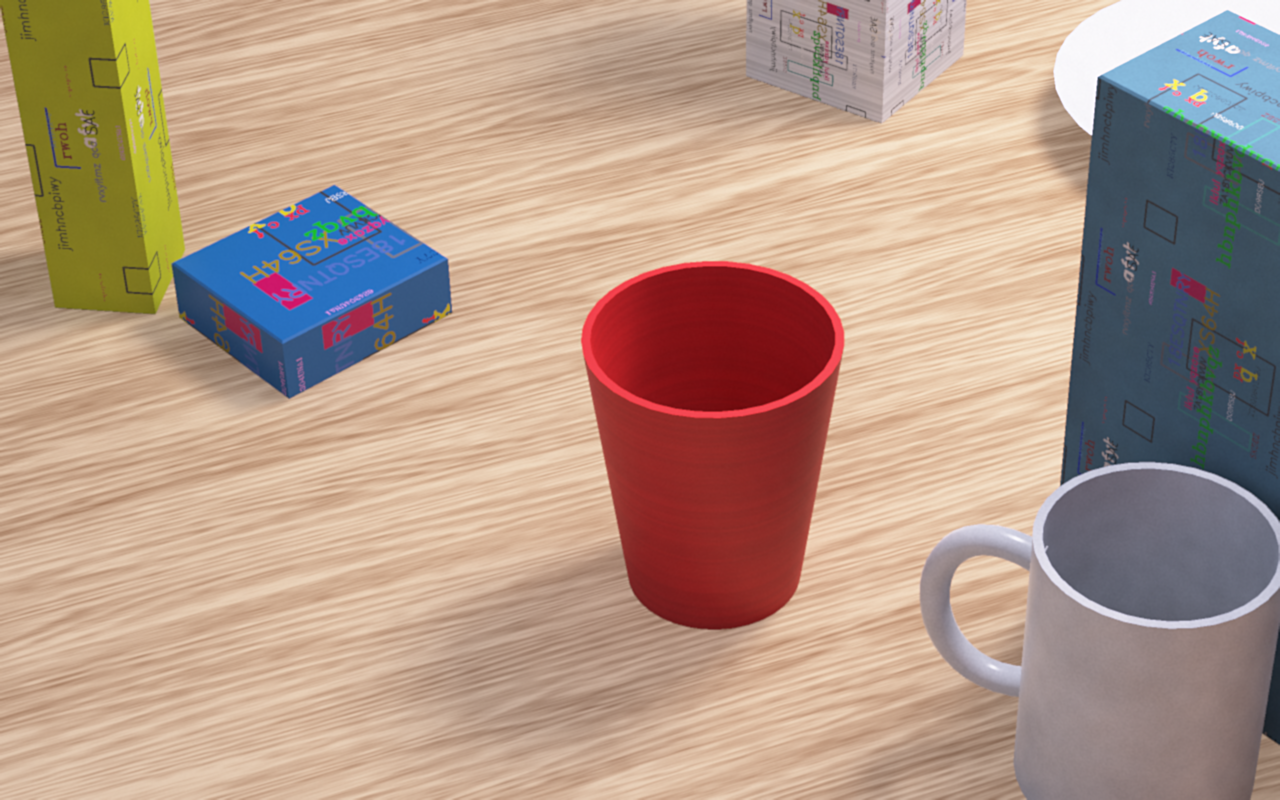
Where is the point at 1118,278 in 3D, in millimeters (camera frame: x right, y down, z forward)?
(150, -38, 885)

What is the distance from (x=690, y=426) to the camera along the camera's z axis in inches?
35.46

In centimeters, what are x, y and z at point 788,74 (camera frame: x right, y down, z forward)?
(6.5, -14.3, 124.0)

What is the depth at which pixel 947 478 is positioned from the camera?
3.387 feet

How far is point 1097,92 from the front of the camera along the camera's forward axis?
0.86m

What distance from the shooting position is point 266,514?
1.02 meters

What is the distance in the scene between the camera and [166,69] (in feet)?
4.17

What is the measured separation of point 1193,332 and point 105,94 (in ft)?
1.41

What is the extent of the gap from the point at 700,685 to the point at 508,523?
4.30 inches

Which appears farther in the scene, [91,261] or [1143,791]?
[91,261]

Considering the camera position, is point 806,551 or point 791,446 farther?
point 806,551

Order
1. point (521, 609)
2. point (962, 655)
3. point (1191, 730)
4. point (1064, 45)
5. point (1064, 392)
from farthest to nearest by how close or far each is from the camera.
point (1064, 45) > point (1064, 392) > point (521, 609) > point (962, 655) > point (1191, 730)

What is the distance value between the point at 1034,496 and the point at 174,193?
0.37 m

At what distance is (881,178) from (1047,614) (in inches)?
14.71

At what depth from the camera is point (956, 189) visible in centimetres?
118.2

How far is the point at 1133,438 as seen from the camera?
0.91 meters

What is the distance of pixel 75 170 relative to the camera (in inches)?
42.69
